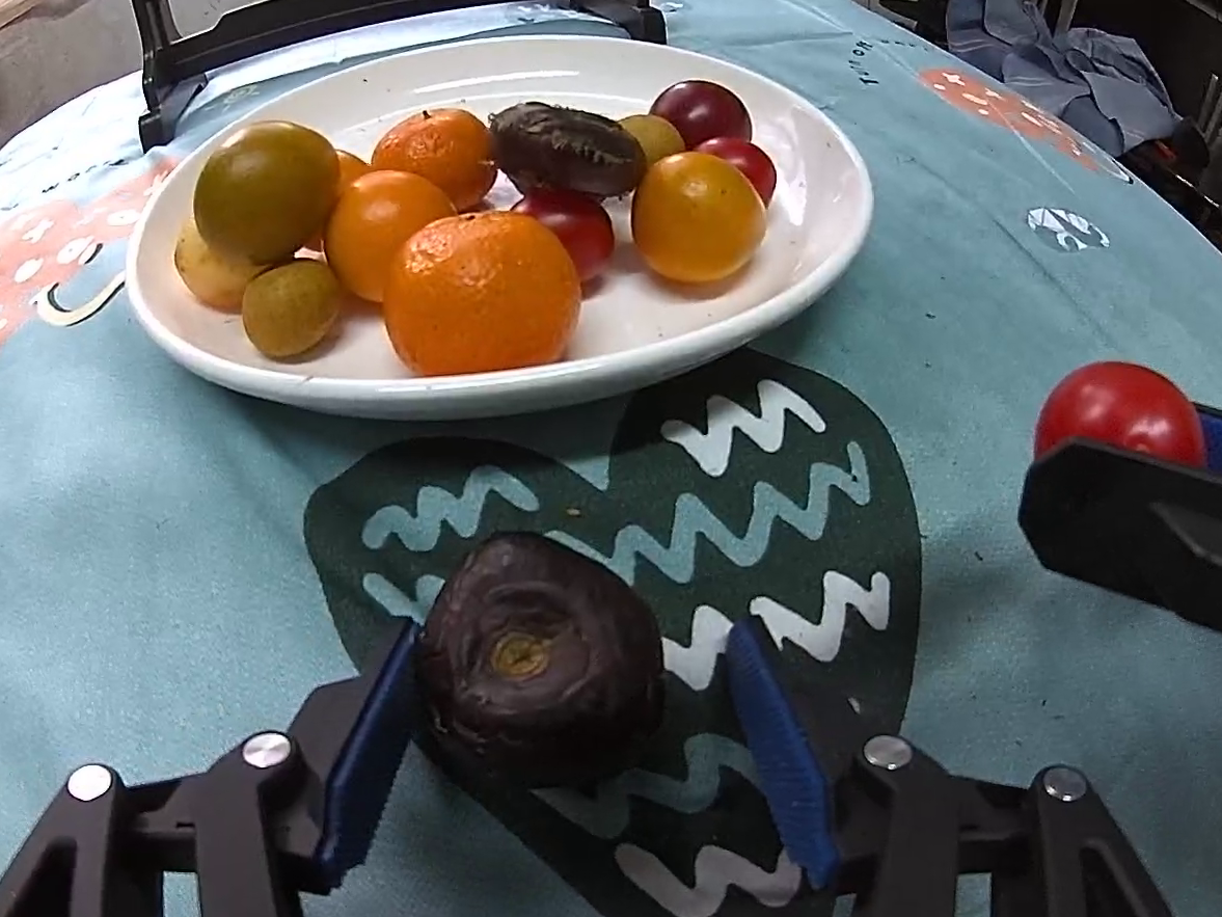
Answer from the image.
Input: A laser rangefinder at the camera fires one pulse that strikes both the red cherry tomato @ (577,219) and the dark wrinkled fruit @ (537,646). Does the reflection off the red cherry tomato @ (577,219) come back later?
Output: yes
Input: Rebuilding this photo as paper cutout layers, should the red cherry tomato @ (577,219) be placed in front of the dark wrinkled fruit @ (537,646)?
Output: no
